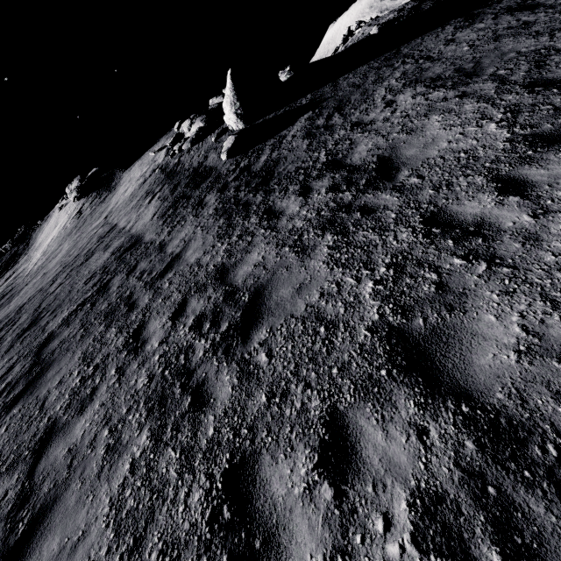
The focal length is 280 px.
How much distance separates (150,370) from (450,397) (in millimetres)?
4322

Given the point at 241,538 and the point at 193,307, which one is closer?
the point at 241,538

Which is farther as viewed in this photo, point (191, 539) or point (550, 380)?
point (191, 539)

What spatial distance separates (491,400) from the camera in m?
2.27

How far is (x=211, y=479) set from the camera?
2.87 m

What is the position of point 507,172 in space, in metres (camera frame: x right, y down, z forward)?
(3.32, -1.58, 4.11)

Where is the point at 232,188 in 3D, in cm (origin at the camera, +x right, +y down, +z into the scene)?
(-165, -319, 967)

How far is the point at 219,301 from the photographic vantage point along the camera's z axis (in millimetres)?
5234

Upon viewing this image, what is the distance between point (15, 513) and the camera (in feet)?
12.4

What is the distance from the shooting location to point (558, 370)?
7.21 feet

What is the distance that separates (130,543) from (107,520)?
20.1 inches

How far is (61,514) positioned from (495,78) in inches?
429

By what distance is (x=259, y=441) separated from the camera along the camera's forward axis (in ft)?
9.60

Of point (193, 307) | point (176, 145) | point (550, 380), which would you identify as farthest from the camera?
point (176, 145)

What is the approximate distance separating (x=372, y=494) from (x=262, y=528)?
3.23ft

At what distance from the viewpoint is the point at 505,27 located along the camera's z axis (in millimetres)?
8195

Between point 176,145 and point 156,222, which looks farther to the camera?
point 176,145

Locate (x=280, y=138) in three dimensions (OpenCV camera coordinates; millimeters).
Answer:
(-17, -5475, 10781)

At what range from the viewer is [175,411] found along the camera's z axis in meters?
3.76

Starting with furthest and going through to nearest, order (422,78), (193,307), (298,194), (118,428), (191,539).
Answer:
(422,78) → (298,194) → (193,307) → (118,428) → (191,539)

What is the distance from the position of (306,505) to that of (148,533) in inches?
67.0

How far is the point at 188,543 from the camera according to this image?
254 centimetres

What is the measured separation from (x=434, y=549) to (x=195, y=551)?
197 centimetres
